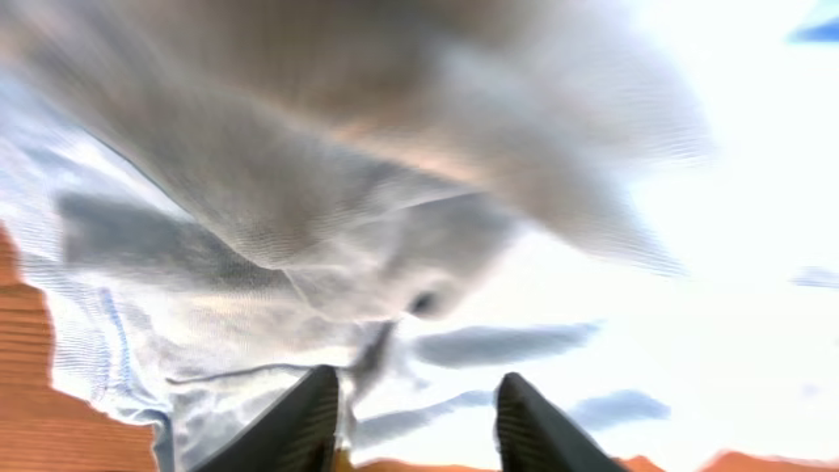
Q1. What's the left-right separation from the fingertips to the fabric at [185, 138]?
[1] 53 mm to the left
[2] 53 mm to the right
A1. 1

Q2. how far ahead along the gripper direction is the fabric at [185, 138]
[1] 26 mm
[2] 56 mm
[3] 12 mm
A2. 1

